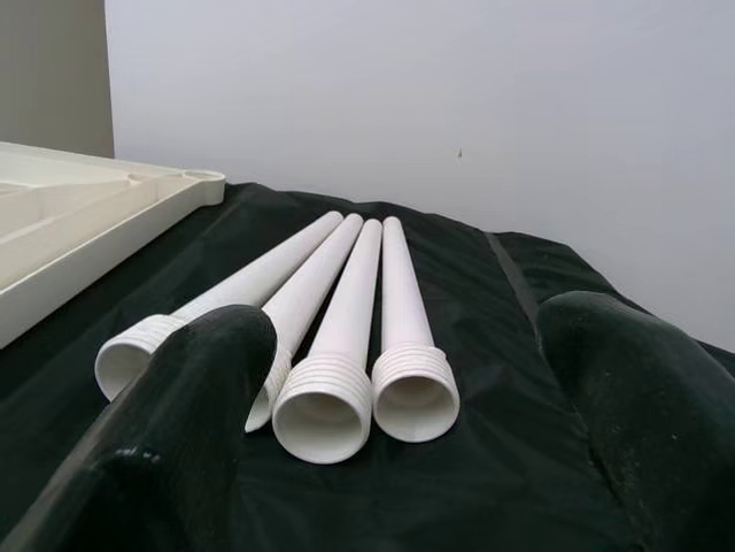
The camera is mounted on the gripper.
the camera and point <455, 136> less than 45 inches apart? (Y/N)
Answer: Y
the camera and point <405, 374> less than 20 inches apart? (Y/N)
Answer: Y
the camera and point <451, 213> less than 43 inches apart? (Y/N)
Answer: Y
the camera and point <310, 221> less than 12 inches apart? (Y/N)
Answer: N
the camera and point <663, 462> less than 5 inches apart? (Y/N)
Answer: Y
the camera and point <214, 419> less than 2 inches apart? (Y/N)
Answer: N
